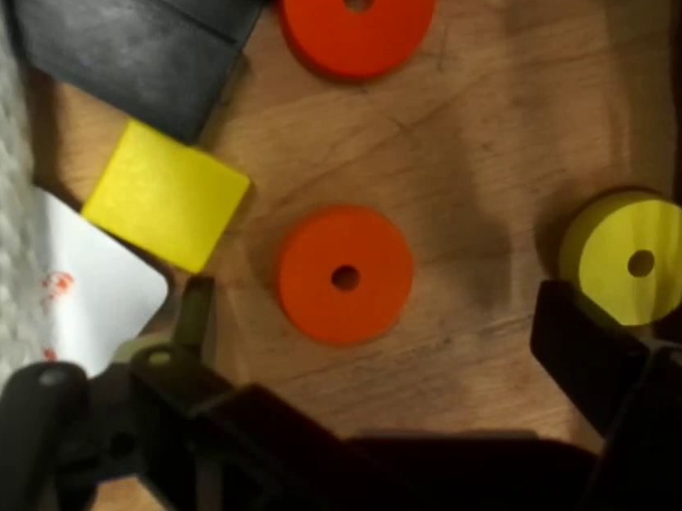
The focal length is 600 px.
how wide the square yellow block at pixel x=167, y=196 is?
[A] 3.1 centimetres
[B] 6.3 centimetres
[A] 3.1 centimetres
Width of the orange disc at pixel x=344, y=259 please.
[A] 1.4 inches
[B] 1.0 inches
[A] 1.4 inches
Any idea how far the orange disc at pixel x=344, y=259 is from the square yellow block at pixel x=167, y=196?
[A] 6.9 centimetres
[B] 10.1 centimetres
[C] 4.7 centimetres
[C] 4.7 centimetres
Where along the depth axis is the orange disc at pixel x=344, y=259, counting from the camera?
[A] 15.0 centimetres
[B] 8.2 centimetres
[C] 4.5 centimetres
[A] 15.0 centimetres
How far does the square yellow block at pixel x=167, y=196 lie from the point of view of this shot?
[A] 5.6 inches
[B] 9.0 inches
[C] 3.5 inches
[A] 5.6 inches
